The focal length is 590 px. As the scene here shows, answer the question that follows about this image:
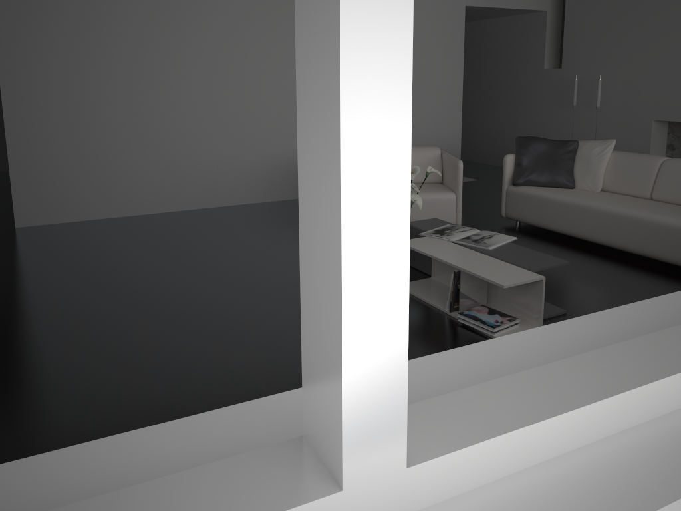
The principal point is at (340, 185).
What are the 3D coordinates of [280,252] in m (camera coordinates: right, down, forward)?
(-0.48, 0.54, 4.69)

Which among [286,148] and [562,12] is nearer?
[286,148]

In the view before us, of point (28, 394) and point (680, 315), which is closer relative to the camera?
point (680, 315)

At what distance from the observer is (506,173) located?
5.46m

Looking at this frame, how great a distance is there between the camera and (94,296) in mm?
3760

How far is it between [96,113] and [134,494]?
5605 millimetres

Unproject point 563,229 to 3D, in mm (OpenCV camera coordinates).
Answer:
(1874, 370, 4919)

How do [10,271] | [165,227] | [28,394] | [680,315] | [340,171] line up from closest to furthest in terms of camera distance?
[340,171] → [680,315] → [28,394] → [10,271] → [165,227]

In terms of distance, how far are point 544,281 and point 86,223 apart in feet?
14.4

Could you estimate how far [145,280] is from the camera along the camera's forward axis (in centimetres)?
405

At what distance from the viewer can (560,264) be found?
335 centimetres

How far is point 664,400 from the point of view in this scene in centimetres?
86

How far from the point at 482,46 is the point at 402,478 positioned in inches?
363

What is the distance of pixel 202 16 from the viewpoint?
5.99 meters

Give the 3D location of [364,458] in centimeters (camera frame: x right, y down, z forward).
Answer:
(3, 29, 63)

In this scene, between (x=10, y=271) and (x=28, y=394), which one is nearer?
(x=28, y=394)

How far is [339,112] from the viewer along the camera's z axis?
0.56m

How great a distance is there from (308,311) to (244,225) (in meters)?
4.99

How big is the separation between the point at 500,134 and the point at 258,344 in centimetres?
686

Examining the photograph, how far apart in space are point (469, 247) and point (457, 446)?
3076mm

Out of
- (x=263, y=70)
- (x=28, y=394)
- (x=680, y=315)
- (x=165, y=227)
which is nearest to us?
(x=680, y=315)

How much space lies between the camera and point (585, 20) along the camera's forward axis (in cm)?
747

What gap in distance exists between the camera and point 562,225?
194 inches
